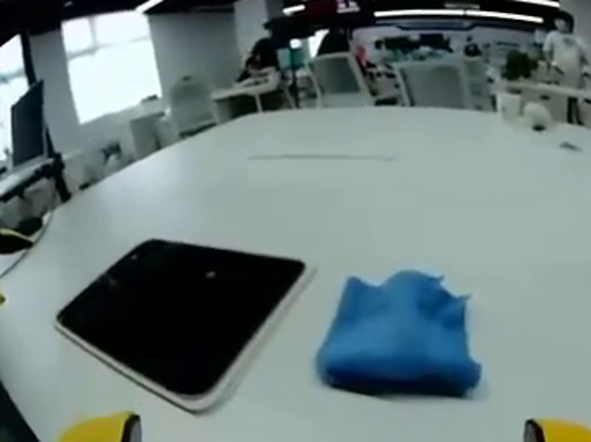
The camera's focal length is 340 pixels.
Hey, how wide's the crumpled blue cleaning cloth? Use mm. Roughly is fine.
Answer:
91
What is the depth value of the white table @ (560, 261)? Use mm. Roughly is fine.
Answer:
263
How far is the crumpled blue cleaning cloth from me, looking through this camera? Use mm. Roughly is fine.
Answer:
193
